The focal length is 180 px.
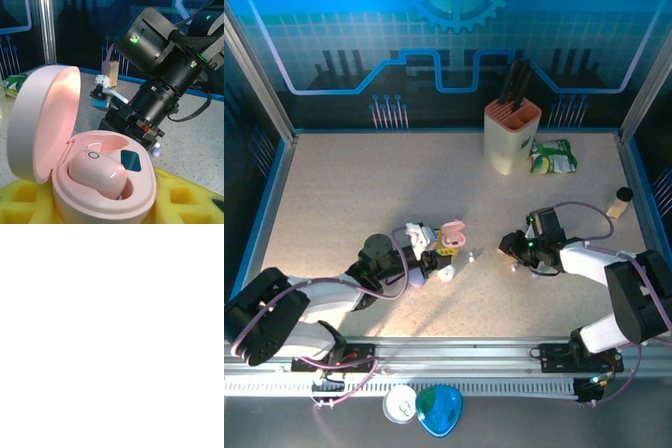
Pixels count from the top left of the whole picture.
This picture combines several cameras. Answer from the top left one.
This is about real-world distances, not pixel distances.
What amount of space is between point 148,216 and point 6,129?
39.8 cm

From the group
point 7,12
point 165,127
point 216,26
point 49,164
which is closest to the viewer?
point 49,164

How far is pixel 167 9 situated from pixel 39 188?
0.656 metres

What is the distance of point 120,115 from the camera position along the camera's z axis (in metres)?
0.244

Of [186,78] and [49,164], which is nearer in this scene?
[49,164]

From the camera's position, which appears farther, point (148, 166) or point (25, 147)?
point (148, 166)

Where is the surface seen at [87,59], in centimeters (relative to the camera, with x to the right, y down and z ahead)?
(-10.3, -22.4, 77.0)

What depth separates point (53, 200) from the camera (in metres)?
0.060

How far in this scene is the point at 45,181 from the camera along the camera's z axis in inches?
2.42

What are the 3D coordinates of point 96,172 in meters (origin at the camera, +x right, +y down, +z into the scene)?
(-0.005, 0.020, 0.059)

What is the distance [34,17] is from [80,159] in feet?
2.631

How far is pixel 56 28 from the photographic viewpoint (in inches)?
29.85

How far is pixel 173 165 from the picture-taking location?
1.078 feet

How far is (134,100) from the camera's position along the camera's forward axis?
26.9cm

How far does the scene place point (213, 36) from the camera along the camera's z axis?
214 millimetres

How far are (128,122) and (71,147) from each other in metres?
0.171

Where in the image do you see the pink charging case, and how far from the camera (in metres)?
(88, 205), 0.052 metres

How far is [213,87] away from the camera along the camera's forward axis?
0.633 metres
